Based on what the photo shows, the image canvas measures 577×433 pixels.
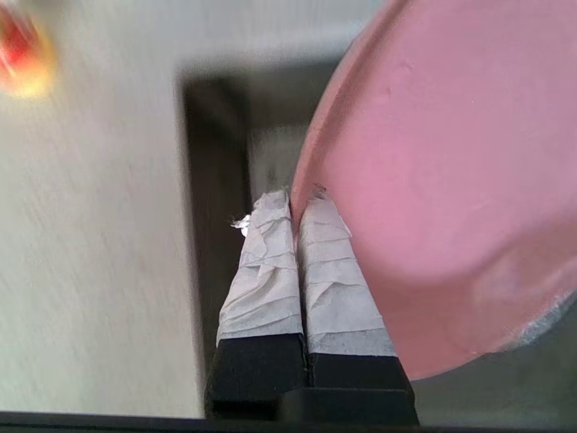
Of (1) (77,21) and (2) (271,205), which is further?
(1) (77,21)

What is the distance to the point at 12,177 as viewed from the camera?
30.0 centimetres

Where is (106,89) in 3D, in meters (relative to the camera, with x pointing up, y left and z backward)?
(0.101, 0.146, -0.300)

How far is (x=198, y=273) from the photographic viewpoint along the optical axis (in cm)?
29.6

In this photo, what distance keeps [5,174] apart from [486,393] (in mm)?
561

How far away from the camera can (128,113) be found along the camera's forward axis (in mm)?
299

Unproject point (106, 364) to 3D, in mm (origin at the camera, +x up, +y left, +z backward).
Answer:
(-118, 146, -296)

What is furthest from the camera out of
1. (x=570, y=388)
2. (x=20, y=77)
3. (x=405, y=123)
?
(x=570, y=388)

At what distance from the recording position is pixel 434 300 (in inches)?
7.82

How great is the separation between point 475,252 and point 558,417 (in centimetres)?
41.2

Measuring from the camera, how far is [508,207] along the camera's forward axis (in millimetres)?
198

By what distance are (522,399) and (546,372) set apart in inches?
1.63

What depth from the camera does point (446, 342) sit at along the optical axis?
0.628ft

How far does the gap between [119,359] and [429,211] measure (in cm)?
25.5

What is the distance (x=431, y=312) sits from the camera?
0.643 feet

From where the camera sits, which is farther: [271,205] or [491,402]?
[491,402]

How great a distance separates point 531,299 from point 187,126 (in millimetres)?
246

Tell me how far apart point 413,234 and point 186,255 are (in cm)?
17.6

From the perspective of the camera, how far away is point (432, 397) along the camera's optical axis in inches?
18.98

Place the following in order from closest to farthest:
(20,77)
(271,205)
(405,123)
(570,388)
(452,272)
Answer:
(271,205) < (405,123) < (452,272) < (20,77) < (570,388)

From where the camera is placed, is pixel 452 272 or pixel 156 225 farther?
pixel 156 225

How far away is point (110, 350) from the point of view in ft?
0.97

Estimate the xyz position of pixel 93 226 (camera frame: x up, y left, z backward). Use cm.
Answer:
(-0.8, 15.7, -29.9)
